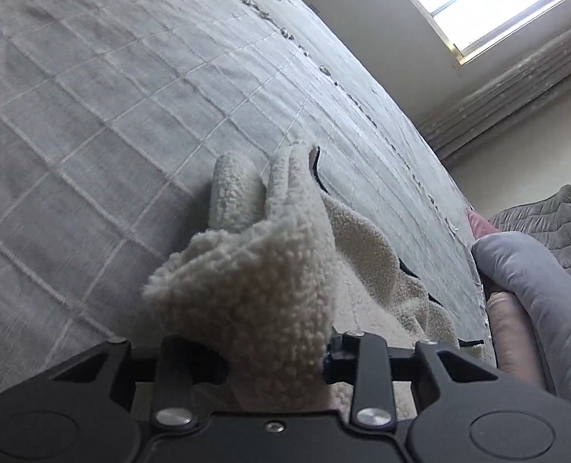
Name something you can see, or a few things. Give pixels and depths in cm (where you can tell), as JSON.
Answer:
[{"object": "grey checked bedspread", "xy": [74, 113], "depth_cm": 21.6}, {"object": "cream fleece garment", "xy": [262, 278]}]

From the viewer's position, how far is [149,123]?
273mm

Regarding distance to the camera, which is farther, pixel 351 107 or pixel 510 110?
pixel 510 110

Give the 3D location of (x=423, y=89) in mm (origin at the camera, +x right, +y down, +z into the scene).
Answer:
(1029, -1053, 2222)

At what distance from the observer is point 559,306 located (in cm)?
71.9

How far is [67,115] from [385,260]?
0.34m

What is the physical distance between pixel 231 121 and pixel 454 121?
2340mm

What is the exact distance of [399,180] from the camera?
0.78 metres

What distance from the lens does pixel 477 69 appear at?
2.03 m

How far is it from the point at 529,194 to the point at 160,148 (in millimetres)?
2249

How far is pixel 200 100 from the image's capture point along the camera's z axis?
0.34m

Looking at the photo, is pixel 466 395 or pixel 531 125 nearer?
pixel 466 395

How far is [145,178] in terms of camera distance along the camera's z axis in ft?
0.81

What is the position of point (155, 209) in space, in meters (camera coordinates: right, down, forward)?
(-0.097, -0.017, 0.240)

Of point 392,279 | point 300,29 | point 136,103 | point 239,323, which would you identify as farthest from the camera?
point 300,29

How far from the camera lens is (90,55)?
251mm

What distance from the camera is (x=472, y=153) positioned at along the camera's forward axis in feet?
7.87

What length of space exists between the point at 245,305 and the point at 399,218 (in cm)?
59.9
